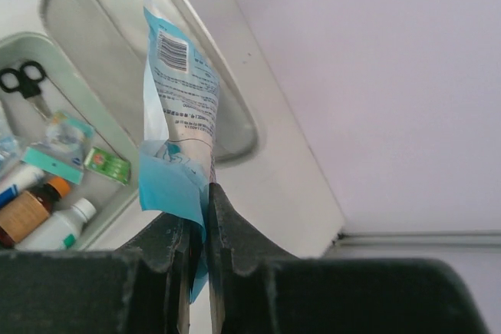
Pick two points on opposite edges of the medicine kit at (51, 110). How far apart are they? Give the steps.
Physical size ~ 28.8 cm
Endpoints: (8, 37), (114, 219)
Size in the image = sqrt((114 - 8)**2 + (219 - 37)**2) = 211 px
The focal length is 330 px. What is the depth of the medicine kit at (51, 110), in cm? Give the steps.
Depth = focal length * physical size / size in the image = 330 * 28.8 / 211 = 45.0 cm
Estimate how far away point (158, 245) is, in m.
0.079
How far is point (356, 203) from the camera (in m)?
0.793
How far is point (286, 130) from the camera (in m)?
0.751
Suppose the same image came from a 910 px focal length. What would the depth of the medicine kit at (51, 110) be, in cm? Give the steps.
Depth = focal length * physical size / size in the image = 910 * 28.8 / 211 = 124.2 cm
